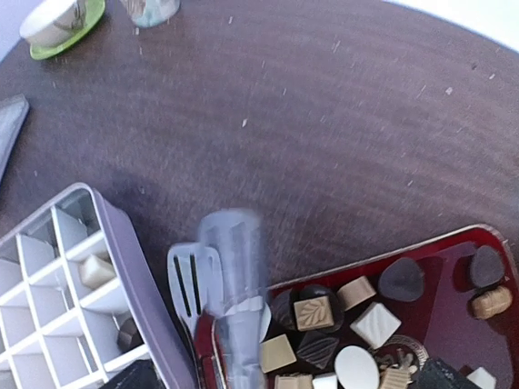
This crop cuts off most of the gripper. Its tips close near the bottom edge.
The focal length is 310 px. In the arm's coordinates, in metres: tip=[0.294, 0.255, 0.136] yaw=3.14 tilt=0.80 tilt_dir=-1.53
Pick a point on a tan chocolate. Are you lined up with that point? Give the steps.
Tan chocolate: at (314, 311)
Spot straight below the gripper: (294, 358)
Gap right in the image ≈ 0.014 m
Gap up in the image ≈ 0.031 m
Image right, in the arm's axes = (cos(yaw), sin(yaw)) = (cos(3.14), sin(3.14)) = (-1.000, 0.002)
Image up, in the arm's axes = (-sin(yaw), cos(yaw)) = (-0.002, -1.000)
Move = gap right × image right + gap up × image up = 0.014 × (-1.000, 0.002) + 0.031 × (-0.002, -1.000) = (-0.014, -0.031) m
Target = tip + move = (0.294, 0.255) + (-0.014, -0.031) = (0.280, 0.224) m
Length of the move = √((-0.014)² + (-0.031)²) = 0.034 m
Lined up (within 0.02 m)? 0.034 ≥ 0.02, so no
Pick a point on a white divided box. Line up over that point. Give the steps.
White divided box: at (52, 326)
Spot straight below the gripper: (294, 358)
Gap right in the image ≈ -0.173 m
Gap up in the image ≈ 0.009 m
Image right, in the arm's axes = (cos(yaw), sin(yaw)) = (cos(3.14), sin(3.14)) = (-1.000, 0.002)
Image up, in the arm's axes = (-sin(yaw), cos(yaw)) = (-0.002, -1.000)
Move = gap right × image right + gap up × image up = -0.173 × (-1.000, 0.002) + 0.009 × (-0.002, -1.000) = (0.173, -0.009) m
Target = tip + move = (0.294, 0.255) + (0.173, -0.009) = (0.467, 0.246) m
Length of the move = √(0.173² + (-0.009)²) = 0.173 m
Already lined up (within 0.02 m)? 0.173 ≥ 0.02, so no
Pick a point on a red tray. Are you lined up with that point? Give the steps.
Red tray: at (500, 344)
Spot straight below the gripper: (294, 358)
Gap right in the image ≈ 0.170 m
Gap up in the image ≈ -0.012 m (measured parallel to the ground, though from here the point appears above the landing spot)
Image right, in the arm's axes = (cos(yaw), sin(yaw)) = (cos(3.14), sin(3.14)) = (-1.000, 0.002)
Image up, in the arm's axes = (-sin(yaw), cos(yaw)) = (-0.002, -1.000)
Move = gap right × image right + gap up × image up = 0.170 × (-1.000, 0.002) + (-0.012) × (-0.002, -1.000) = (-0.170, 0.012) m
Target = tip + move = (0.294, 0.255) + (-0.170, 0.012) = (0.124, 0.267) m
Length of the move = √((-0.170)² + 0.012²) = 0.170 m
Lined up (within 0.02 m)? 0.170 ≥ 0.02, so no
